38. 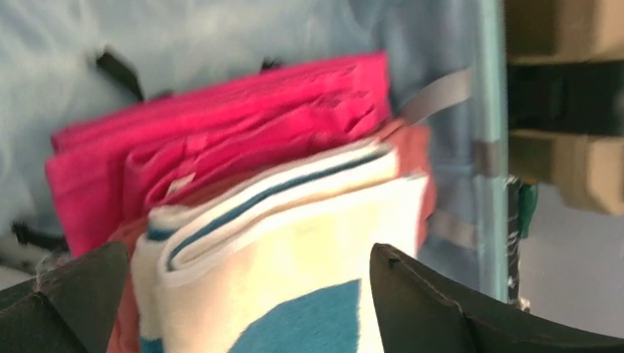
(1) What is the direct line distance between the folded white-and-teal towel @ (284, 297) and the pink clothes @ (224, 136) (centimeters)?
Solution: 9.5 centimeters
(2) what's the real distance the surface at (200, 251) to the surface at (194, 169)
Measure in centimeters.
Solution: 6.2 centimeters
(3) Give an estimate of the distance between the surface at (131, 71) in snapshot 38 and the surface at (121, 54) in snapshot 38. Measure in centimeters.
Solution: 1.6 centimeters
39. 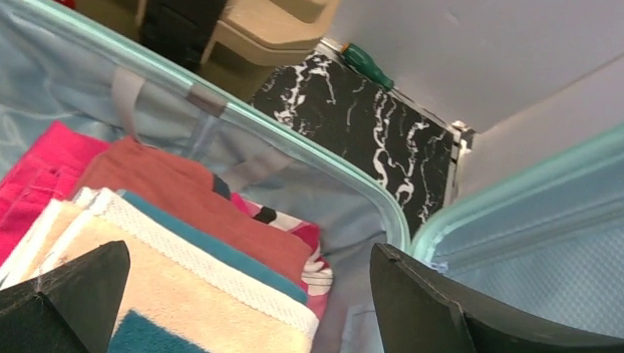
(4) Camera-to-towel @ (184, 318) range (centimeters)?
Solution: 24.2 centimeters
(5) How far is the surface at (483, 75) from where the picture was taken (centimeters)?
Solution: 59.2 centimeters
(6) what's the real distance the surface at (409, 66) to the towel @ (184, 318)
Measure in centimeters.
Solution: 47.9 centimeters
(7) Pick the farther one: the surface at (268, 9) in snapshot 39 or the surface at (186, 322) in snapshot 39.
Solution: the surface at (268, 9) in snapshot 39
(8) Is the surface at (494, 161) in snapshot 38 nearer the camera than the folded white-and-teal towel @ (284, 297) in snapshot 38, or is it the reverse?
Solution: the folded white-and-teal towel @ (284, 297) in snapshot 38
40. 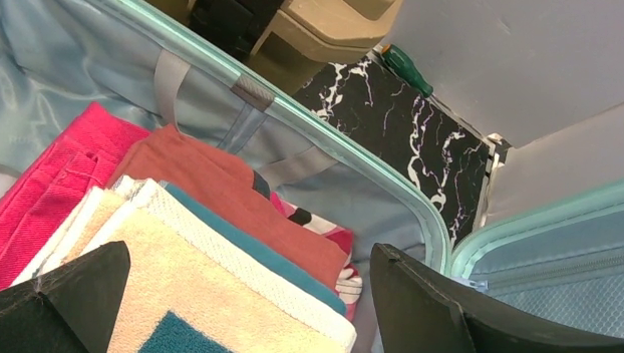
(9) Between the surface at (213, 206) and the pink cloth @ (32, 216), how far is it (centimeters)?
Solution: 11.1 centimeters
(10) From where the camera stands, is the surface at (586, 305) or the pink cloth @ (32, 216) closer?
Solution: the pink cloth @ (32, 216)
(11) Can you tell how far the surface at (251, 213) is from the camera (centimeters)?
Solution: 30.9 centimeters
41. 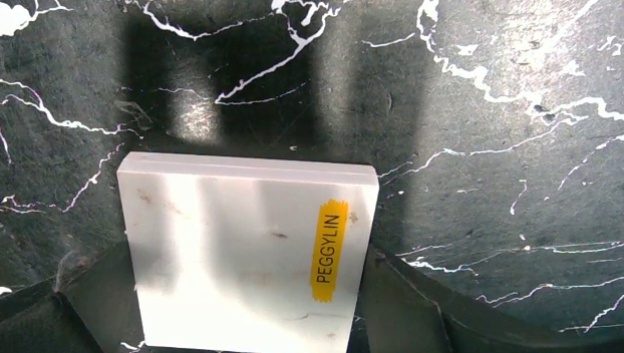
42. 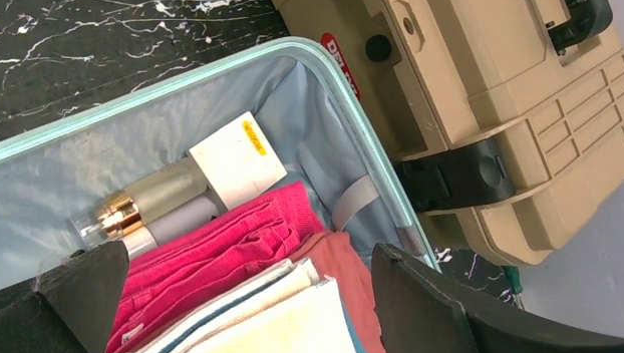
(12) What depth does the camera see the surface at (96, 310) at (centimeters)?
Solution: 11.6 centimeters
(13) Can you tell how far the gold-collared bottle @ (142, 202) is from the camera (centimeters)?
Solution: 36.3 centimeters
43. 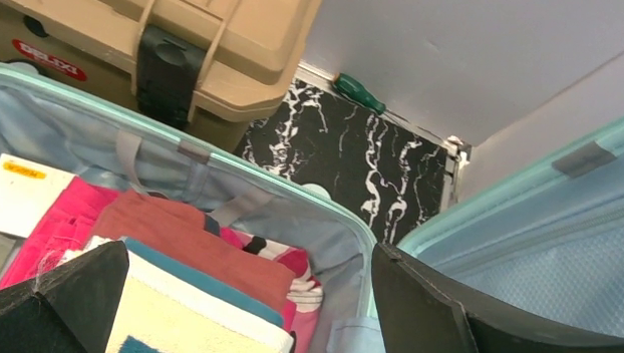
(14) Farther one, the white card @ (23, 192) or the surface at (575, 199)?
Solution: the white card @ (23, 192)
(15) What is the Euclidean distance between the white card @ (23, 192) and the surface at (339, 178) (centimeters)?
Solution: 36.7 centimeters
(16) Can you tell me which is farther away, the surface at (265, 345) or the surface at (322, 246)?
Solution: the surface at (322, 246)
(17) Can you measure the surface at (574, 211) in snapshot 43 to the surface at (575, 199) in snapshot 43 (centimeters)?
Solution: 0.8 centimeters
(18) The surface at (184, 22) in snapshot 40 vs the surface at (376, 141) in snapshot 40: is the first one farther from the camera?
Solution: no
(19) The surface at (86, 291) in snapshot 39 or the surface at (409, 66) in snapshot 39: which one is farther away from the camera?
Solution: the surface at (409, 66) in snapshot 39
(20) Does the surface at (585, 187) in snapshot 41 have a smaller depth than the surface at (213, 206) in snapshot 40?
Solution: yes
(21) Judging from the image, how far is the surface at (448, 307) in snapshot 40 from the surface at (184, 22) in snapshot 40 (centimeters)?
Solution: 31.1 centimeters
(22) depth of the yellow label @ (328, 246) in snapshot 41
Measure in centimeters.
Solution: 13.5 centimeters
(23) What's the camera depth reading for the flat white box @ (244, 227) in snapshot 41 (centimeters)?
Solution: 13.1 centimeters
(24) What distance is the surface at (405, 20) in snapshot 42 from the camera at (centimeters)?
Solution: 35.8 centimeters
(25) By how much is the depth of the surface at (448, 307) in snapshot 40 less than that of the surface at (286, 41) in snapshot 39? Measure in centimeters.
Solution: 21.7 centimeters
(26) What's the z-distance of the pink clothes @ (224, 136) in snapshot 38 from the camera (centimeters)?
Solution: 24.4 centimeters
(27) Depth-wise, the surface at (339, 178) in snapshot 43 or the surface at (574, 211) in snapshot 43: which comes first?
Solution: the surface at (574, 211) in snapshot 43
